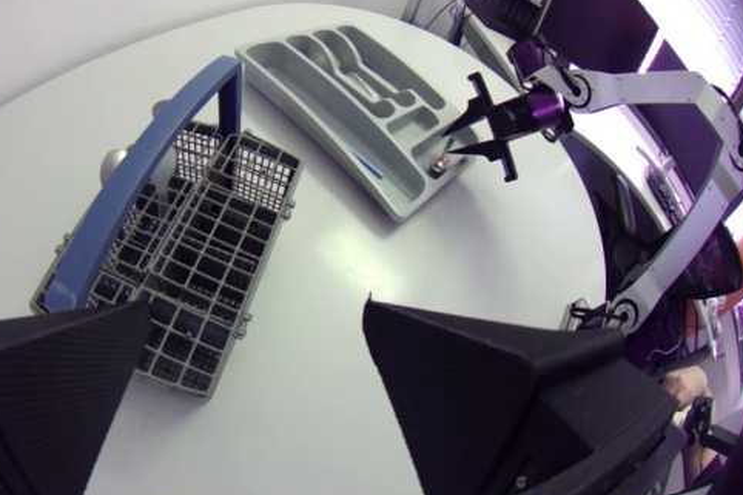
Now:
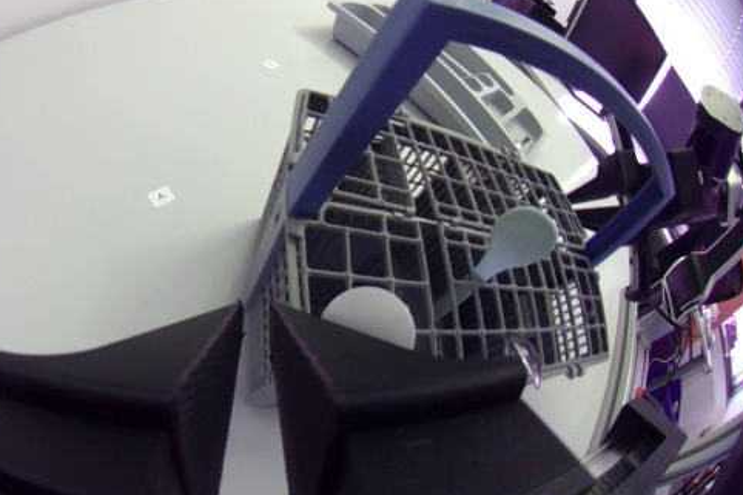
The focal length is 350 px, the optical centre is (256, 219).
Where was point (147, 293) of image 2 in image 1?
hidden
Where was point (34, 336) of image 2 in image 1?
hidden
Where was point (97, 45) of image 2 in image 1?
[44, 125]
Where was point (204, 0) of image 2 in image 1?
[135, 60]
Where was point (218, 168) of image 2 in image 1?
hidden
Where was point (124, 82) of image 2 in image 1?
[60, 162]
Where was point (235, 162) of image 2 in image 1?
hidden
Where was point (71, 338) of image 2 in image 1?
hidden
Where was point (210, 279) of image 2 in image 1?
hidden
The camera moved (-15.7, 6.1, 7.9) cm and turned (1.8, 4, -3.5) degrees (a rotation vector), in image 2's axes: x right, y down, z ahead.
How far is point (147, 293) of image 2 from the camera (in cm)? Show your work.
In image 1: hidden, so can't triangulate
Depth by eye: about 21.9 cm
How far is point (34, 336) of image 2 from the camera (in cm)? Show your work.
In image 1: hidden, so can't triangulate
Depth by eye: about 18.5 cm
